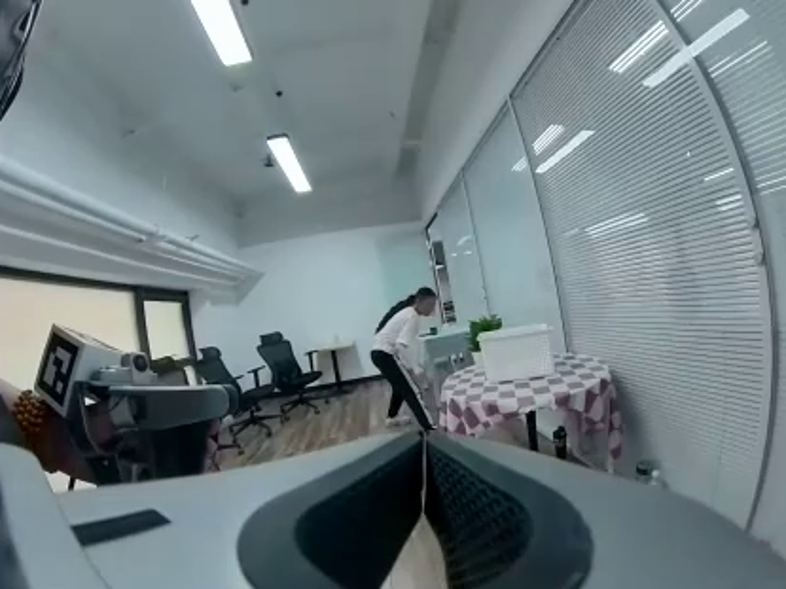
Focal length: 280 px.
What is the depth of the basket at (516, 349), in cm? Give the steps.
Physical size ≈ 32.0 cm
Edges: (481, 358), (550, 349)
Size in the image = √((550 - 481)² + (358 - 349)²) = 70 px
Depth = focal length × physical size / size in the image = 280 × 32.0 / 70 = 128.0 cm
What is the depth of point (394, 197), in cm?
468.9
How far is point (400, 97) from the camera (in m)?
2.817
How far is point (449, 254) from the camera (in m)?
3.611
